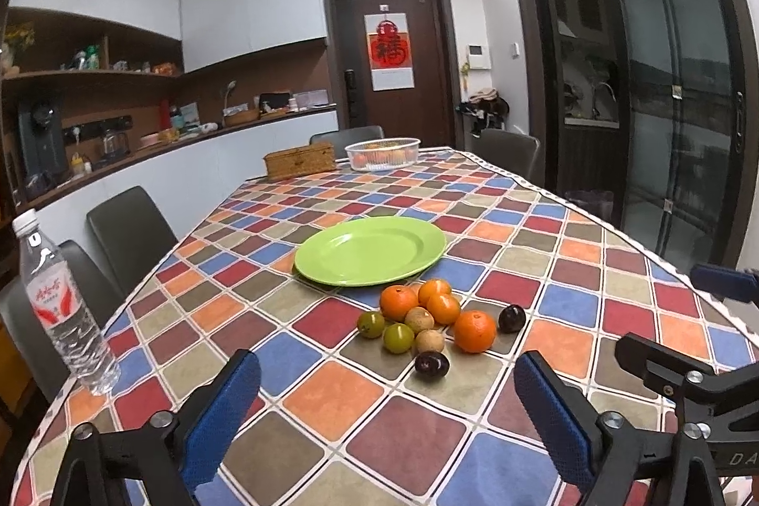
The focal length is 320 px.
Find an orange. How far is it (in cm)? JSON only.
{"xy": [473, 326], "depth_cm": 27.6}
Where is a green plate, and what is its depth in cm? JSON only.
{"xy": [380, 250], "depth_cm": 48.7}
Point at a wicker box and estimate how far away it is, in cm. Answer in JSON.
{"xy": [307, 160], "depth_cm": 109.4}
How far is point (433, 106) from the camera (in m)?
2.47
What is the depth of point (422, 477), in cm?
18.3
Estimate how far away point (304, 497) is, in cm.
17.3
